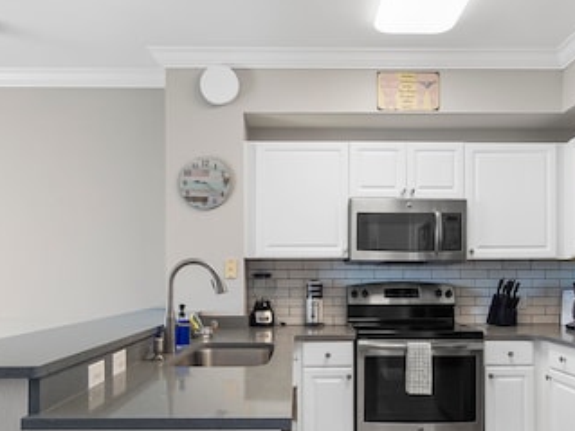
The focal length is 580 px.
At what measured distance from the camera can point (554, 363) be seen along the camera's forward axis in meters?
3.07

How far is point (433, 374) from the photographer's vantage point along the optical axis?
10.5 ft

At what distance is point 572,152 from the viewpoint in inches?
134

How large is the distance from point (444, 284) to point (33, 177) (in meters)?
2.83

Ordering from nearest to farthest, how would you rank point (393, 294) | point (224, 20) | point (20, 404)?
1. point (20, 404)
2. point (224, 20)
3. point (393, 294)

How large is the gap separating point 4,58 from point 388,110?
238 cm

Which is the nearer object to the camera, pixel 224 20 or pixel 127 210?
pixel 224 20

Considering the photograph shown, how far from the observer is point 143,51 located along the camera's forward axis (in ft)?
11.7

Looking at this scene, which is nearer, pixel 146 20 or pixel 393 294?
pixel 146 20

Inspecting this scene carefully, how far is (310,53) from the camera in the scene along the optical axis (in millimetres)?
3432

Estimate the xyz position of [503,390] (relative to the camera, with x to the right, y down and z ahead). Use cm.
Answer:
(125, 101, 322)

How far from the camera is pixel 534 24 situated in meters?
3.05

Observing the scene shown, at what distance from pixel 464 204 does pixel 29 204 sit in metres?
2.82

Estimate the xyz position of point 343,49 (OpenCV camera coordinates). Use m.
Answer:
(0.33, -0.95, 3.40)

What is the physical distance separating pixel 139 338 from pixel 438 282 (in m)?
2.29

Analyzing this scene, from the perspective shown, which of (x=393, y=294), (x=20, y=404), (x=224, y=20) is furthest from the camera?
(x=393, y=294)

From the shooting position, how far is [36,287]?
387 centimetres

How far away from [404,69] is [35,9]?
6.59ft

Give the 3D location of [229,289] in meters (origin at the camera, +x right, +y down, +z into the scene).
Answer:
(-0.34, 0.45, 3.45)

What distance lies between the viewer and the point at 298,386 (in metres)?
3.23

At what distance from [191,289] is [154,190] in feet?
2.72

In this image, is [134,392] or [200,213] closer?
[134,392]

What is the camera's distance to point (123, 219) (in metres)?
3.91
